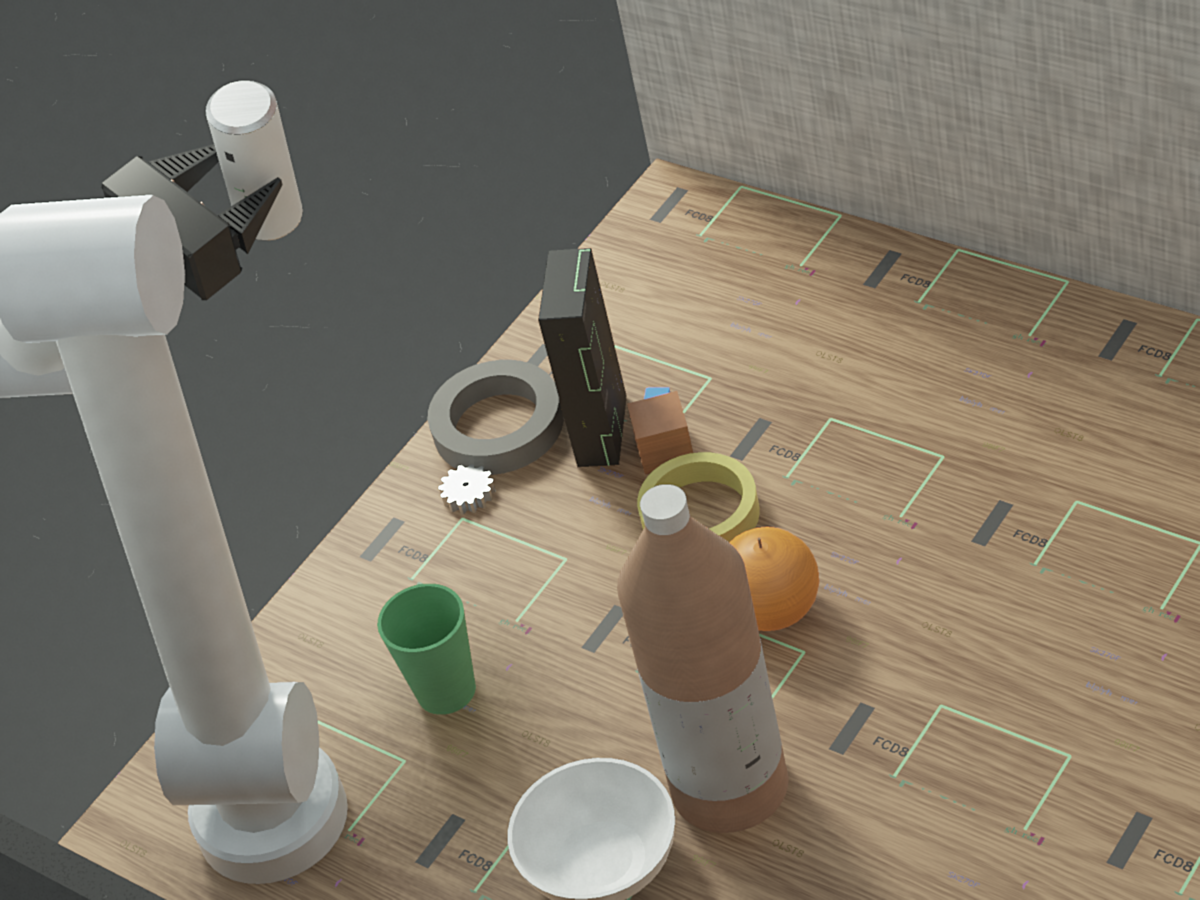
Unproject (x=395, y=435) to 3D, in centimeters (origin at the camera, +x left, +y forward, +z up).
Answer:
(27.2, 340.9, 1.9)

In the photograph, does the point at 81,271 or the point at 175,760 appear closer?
the point at 81,271

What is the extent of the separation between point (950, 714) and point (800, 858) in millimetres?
164

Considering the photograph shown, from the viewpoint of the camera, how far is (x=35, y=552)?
3.38 meters

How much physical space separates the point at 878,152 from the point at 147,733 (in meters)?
1.34

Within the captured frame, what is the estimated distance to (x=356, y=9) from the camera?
4.10 meters

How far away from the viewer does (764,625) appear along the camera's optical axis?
6.406ft

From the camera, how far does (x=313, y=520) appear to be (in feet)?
10.92

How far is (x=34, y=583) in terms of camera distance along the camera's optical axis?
333.8 cm

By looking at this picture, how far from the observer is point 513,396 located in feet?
7.27

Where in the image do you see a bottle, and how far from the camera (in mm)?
(702, 668), 1726 mm

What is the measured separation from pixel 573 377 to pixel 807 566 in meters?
0.26

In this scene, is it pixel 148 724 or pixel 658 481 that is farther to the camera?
pixel 148 724

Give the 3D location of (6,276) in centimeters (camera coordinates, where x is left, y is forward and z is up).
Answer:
(37.1, 160.4, 10.9)

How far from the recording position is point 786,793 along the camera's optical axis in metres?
1.88

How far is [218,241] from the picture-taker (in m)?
1.91

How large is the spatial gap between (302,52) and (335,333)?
0.67 m
